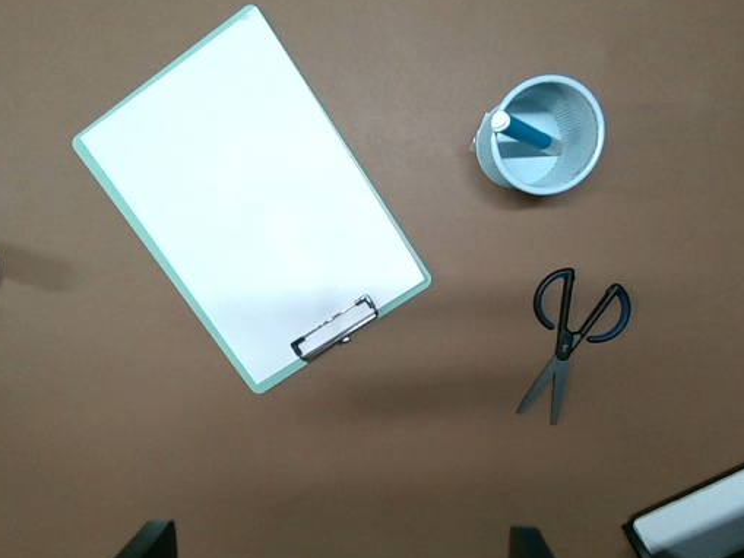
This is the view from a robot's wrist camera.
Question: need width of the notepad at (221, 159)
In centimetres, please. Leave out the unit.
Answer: 21.8

